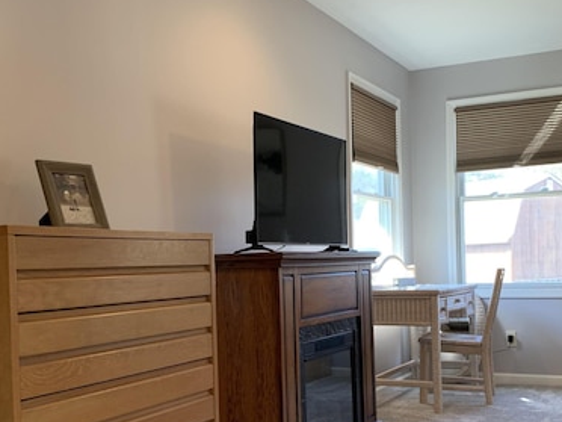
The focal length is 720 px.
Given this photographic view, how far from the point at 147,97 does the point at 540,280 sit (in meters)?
3.60

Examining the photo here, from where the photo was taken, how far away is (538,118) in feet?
17.8

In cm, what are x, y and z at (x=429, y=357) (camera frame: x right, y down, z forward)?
(100, 99, 479)

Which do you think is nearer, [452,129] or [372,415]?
[372,415]

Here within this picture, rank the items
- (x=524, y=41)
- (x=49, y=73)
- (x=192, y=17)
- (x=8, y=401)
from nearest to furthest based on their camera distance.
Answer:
(x=8, y=401)
(x=49, y=73)
(x=192, y=17)
(x=524, y=41)

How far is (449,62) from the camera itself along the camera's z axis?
5720mm

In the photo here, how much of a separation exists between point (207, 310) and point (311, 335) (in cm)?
104

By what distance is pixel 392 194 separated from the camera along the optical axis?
550cm

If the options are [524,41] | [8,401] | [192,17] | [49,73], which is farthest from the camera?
[524,41]

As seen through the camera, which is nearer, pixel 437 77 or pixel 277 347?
pixel 277 347

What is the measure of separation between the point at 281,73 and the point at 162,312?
2.25 meters

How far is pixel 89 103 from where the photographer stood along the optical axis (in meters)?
2.68

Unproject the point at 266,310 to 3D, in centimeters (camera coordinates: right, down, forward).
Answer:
(-6, 41, 292)

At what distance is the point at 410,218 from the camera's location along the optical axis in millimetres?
5755

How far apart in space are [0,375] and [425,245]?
4.58 metres

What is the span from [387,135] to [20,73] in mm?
3374

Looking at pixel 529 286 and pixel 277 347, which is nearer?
pixel 277 347

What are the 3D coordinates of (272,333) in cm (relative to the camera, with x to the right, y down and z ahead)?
(-3, 50, 290)

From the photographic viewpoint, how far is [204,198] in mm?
3292

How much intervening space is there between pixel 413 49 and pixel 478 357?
2.34 m

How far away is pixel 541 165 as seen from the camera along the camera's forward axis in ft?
17.8

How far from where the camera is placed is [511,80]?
556 cm

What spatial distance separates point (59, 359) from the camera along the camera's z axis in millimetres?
1671
